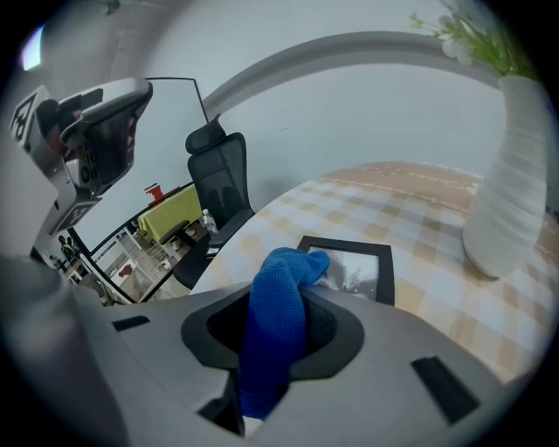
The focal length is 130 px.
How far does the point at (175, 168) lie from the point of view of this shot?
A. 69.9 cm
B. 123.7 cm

A

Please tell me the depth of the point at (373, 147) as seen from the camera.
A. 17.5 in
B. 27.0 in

B

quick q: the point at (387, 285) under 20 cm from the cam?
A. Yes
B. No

A

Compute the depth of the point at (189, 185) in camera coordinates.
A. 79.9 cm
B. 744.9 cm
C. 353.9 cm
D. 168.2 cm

A

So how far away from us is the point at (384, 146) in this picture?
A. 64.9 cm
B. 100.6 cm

A

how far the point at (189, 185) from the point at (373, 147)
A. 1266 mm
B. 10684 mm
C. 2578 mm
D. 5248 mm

A

